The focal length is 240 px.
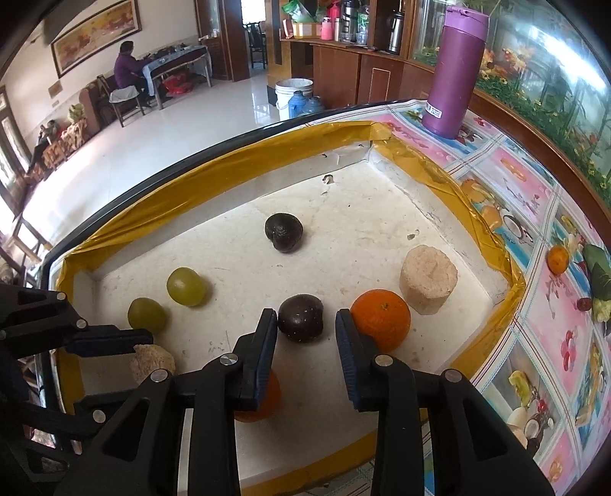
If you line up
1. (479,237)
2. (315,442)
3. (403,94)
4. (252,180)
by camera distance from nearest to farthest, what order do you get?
(315,442) < (479,237) < (252,180) < (403,94)

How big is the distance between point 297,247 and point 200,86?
13.256ft

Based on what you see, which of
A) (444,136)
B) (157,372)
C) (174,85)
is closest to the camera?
(157,372)

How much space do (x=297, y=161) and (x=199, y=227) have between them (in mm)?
93

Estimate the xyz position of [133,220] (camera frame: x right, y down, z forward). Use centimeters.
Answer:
(-12.5, -2.5, 13.7)

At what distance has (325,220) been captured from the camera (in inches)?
6.86

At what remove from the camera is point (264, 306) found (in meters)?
0.141

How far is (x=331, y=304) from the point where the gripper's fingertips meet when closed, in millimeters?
21

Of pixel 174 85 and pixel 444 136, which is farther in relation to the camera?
pixel 174 85

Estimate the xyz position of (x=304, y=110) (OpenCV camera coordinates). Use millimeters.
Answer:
(8, -922, 1294)

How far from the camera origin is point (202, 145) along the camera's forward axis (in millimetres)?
1649

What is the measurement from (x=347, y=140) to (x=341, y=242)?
0.296ft

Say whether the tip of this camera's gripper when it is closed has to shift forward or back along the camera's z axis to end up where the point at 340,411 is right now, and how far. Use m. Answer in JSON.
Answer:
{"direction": "back", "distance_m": 0.024}

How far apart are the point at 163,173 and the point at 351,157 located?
200mm

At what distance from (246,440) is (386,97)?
1478mm

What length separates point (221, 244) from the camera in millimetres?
164

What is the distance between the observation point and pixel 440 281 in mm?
116

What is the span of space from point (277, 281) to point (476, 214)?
148 millimetres

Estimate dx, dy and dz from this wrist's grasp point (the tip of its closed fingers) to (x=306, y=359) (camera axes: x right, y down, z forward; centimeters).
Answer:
(0.1, 2.2, -0.6)

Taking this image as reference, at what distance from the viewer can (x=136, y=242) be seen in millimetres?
150

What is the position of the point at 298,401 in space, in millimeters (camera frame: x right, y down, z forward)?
(-3, 80, 110)

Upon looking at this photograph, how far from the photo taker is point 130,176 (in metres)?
1.497

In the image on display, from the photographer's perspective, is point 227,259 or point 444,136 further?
point 444,136

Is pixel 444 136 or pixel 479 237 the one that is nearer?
pixel 479 237

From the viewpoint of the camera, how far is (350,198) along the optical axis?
18.5 centimetres

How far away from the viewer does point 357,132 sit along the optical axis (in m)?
0.177

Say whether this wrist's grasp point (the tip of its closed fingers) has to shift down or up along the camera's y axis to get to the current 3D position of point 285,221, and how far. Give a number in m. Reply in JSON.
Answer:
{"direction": "up", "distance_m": 0.058}
